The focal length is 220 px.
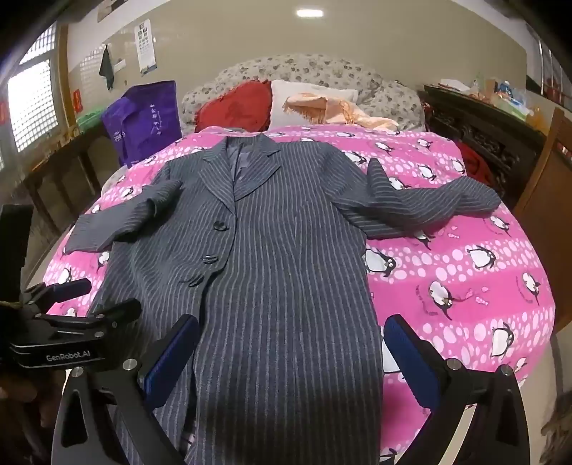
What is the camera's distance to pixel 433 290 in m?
0.246

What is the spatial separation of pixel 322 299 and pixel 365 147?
41.3cm

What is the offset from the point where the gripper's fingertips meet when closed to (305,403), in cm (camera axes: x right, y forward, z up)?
(1.4, 3.3, -9.6)

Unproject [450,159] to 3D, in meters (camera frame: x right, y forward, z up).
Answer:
(0.492, 0.488, 0.284)

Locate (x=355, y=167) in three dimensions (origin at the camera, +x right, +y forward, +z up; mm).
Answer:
(133, 400, 170)

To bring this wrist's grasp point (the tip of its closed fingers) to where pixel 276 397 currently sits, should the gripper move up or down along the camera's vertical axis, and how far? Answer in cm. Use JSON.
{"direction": "down", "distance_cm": 9.1}

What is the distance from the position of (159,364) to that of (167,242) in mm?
291

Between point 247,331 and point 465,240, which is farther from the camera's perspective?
point 465,240

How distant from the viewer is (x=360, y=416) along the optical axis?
0.148 metres

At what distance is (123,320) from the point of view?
128mm

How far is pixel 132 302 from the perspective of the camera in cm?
14.6

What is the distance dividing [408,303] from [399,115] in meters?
1.031

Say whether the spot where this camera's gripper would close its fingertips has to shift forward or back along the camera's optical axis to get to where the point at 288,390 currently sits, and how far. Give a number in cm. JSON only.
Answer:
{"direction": "forward", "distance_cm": 4.1}

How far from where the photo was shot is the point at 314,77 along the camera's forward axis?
2.678 ft

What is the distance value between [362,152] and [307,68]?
76.2 cm

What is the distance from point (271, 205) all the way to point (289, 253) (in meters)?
0.113

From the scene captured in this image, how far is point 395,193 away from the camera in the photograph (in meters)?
0.286

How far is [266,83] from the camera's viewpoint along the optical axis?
2.735ft

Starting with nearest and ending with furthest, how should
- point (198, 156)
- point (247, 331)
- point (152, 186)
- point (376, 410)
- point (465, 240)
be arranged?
point (376, 410)
point (247, 331)
point (465, 240)
point (152, 186)
point (198, 156)

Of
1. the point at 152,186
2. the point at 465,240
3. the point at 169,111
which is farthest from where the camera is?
the point at 169,111

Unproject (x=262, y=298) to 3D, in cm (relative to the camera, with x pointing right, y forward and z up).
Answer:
(-2.8, 23.8, -4.9)

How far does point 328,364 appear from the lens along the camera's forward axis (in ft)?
0.612

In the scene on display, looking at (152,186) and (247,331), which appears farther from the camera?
(152,186)

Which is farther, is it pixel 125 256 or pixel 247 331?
pixel 125 256

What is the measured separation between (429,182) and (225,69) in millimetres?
1171

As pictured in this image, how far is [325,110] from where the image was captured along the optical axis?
0.743 m

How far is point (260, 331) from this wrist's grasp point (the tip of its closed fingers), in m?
0.093
